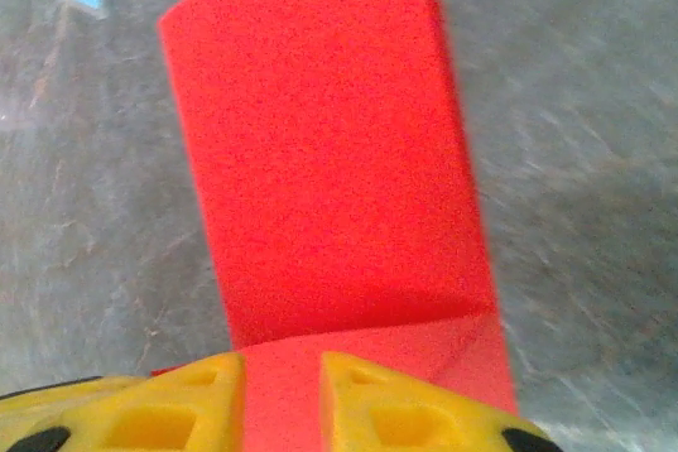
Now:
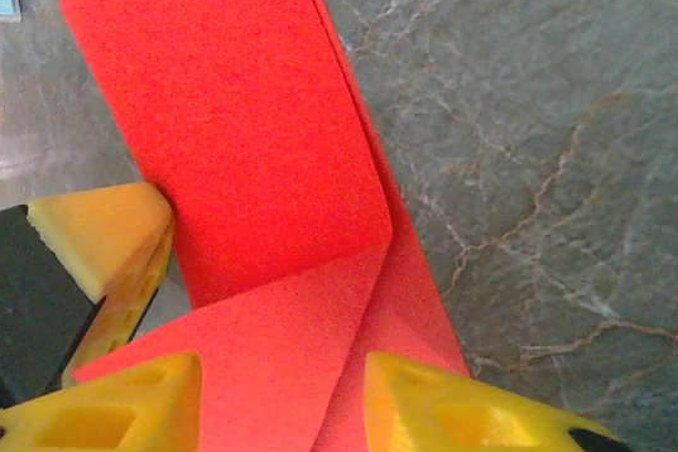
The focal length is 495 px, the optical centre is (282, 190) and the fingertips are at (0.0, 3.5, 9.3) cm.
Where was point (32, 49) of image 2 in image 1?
[106, 45]
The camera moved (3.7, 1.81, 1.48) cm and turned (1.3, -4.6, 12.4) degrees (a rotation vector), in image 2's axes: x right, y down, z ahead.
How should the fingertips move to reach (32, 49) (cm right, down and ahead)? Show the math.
Same point in image 1: (106, 45)
Lens distortion: small
Without the rotation = (106, 45) rotated by (-1.3, 4.6, -12.4) degrees = (125, 96)
Disparity in x = 125 - 32 = 93 px
Pixels from centre = 125 - 282 = -157 px
Depth = (focal length * move right - pixels from centre * move ahead) / disparity = (495 * 3.7 - (-157) * 1.48) / 93 = (1831.5 - (-232.36)) / 93 = 2063.86 / 93 = 22.2 cm
Right of the camera: about -11.4 cm
Down from the camera: about -6.4 cm
Offset = (right, down, depth) - fingertips = (-11.4, -6.4, 22.2) - (0.0, 3.5, 9.3) = (-11.4, -9.9, 12.9) cm
Would the fingertips close on that exact spot? no
